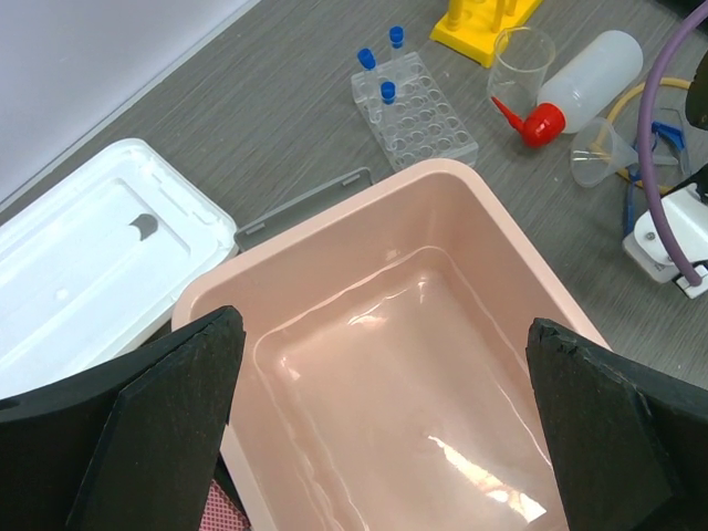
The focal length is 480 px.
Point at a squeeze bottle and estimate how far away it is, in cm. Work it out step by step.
Pixel: (594, 77)
Endpoints: (513, 128), (642, 51)
Size in the image = sqrt((642 - 513)^2 + (128 - 51)^2) = 150 px
Actual size: about 15.2 cm
Distance from the camera = focal length * actual size / size in the image = 480 * 15.2 / 150 = 48.6 cm
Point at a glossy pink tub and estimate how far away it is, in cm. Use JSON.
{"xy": [385, 436], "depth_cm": 38.9}
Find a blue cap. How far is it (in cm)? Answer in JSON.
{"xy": [365, 58], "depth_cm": 42.3}
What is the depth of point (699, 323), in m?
0.420
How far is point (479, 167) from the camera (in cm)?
48.4
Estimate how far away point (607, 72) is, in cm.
46.3
